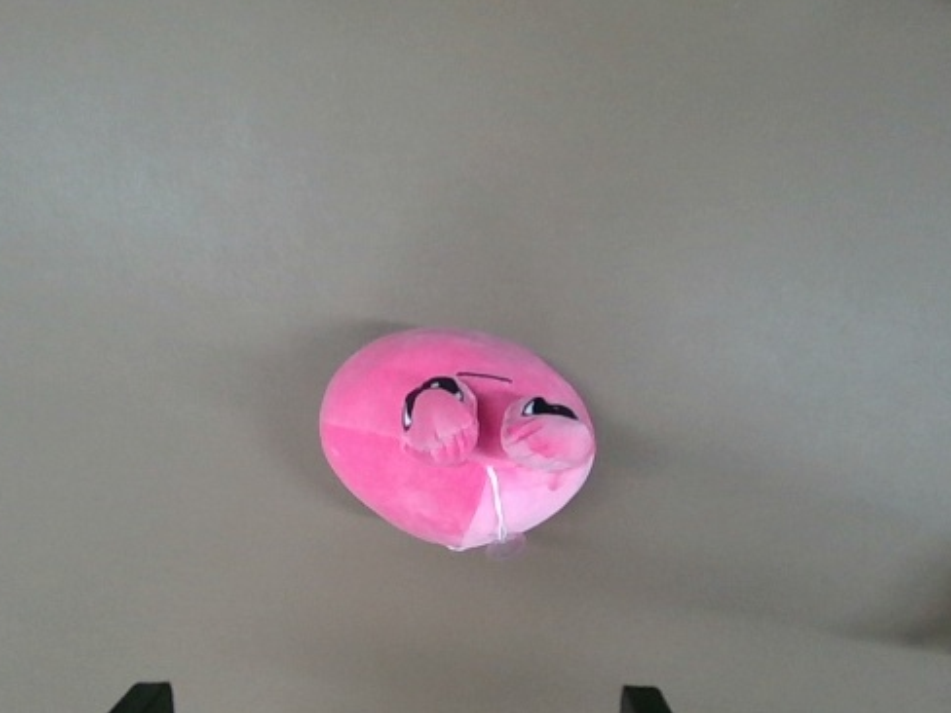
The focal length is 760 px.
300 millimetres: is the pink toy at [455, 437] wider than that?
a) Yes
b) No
b)

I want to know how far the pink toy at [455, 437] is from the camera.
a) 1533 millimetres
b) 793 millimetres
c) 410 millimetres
c)

